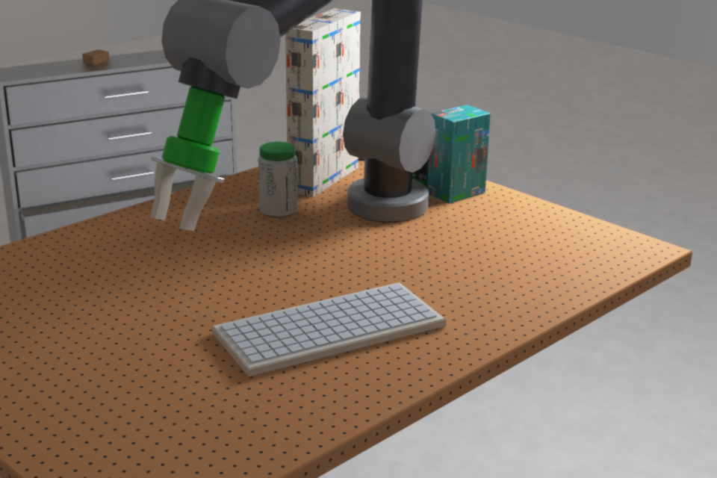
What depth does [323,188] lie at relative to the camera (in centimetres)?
203.3

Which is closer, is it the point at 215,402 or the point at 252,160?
the point at 215,402

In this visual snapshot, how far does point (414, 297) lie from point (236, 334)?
0.272 metres

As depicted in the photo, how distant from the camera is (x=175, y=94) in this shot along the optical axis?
3.712 metres

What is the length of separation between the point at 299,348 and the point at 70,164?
92.83 inches

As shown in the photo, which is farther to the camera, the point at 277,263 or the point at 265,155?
the point at 265,155

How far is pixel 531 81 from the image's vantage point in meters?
6.089

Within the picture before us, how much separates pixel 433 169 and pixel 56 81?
1.902 m

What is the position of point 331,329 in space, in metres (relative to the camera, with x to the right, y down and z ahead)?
(-0.036, 0.125, 1.527)

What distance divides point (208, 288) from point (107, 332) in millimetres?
186

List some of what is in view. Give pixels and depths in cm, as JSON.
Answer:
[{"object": "box", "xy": [322, 95], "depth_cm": 195.6}, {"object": "keyboard", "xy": [326, 328], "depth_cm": 152.7}]

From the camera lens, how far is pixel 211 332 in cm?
154.5

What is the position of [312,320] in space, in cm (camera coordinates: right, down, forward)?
(-6.4, 11.4, 154.4)

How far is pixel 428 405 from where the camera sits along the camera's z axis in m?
1.407

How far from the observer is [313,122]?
76.63 inches

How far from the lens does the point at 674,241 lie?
4.161 meters

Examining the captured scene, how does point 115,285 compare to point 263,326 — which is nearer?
point 263,326

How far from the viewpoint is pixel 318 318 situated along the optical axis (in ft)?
5.088
